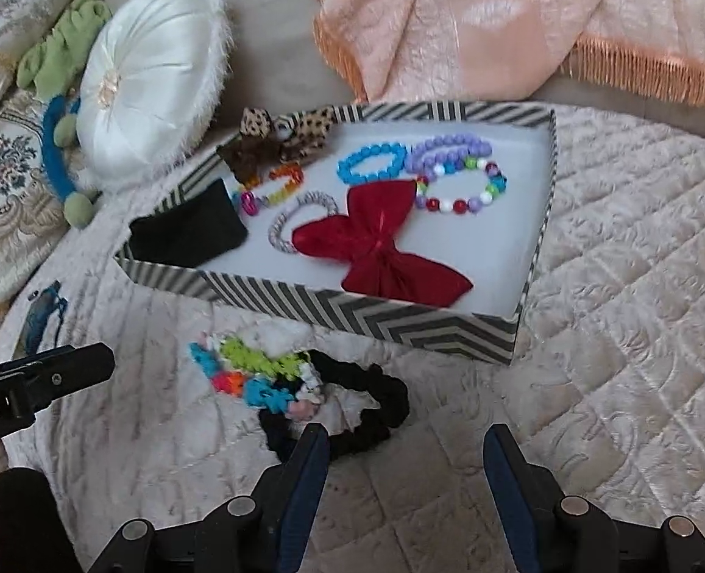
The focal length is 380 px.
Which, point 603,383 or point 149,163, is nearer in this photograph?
point 603,383

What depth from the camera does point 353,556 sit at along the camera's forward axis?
0.12 metres

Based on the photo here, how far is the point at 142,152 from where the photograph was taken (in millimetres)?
480

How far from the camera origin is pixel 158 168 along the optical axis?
499mm

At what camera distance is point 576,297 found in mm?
174

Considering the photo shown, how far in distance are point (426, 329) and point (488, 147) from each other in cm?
19.3

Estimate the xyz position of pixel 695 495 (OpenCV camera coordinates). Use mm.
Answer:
(138, 80, 86)

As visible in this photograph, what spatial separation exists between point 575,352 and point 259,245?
0.22m

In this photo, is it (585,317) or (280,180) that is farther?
(280,180)

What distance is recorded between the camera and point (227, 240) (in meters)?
0.28

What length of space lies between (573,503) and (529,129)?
29.5cm

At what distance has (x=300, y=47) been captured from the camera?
18.87 inches

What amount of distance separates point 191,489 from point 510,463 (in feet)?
0.51

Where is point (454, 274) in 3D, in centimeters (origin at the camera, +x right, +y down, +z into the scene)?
(5.2, -0.7, 18.9)

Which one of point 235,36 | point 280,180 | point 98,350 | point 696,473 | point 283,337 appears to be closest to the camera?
point 696,473

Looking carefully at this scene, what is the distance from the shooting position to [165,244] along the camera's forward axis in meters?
0.27

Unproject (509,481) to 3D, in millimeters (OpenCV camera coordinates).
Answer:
(39, 48, 79)

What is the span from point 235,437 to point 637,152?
0.38m

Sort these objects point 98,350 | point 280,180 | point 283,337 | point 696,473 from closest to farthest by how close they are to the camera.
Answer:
1. point 696,473
2. point 98,350
3. point 283,337
4. point 280,180

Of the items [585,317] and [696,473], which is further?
[585,317]

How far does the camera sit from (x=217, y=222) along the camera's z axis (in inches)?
10.82

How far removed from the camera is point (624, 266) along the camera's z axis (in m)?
0.18

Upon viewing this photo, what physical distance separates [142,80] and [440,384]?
0.58 meters
